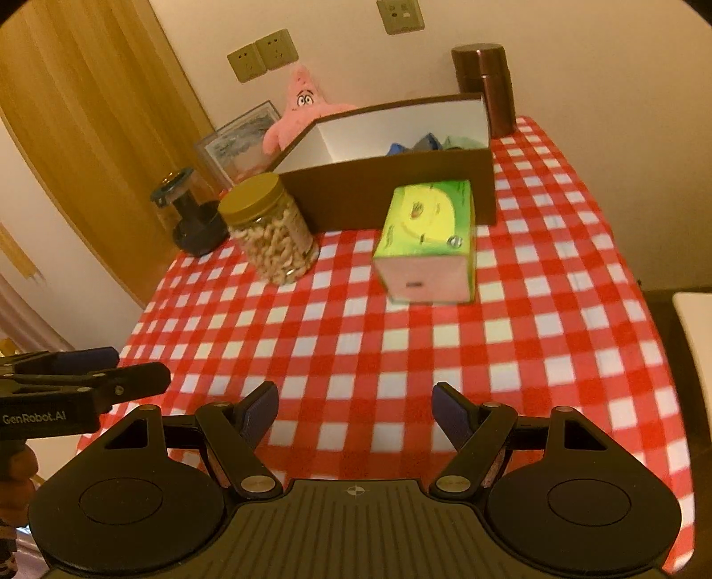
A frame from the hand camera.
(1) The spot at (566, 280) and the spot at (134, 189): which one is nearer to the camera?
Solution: The spot at (566, 280).
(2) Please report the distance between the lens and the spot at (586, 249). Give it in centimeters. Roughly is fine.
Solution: 34 cm.
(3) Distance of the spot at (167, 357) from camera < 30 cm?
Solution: No.
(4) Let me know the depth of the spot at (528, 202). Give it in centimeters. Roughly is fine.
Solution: 43 cm.
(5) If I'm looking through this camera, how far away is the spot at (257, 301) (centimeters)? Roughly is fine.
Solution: 48 cm.
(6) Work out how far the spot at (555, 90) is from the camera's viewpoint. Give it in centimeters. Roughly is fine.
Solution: 54 cm.
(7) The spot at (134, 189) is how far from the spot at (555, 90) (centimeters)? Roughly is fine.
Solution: 96 cm.
